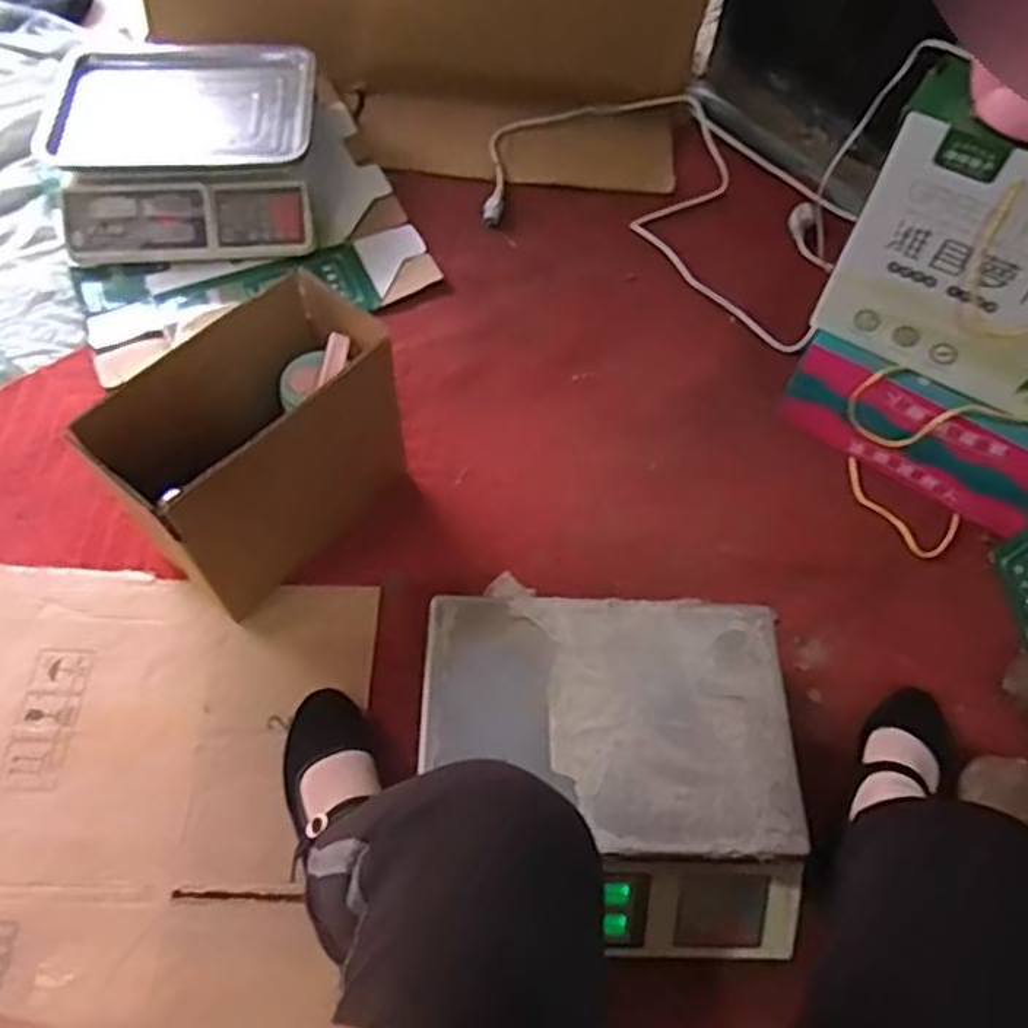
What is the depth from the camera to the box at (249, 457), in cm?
84.7
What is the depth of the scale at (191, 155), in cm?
116.4
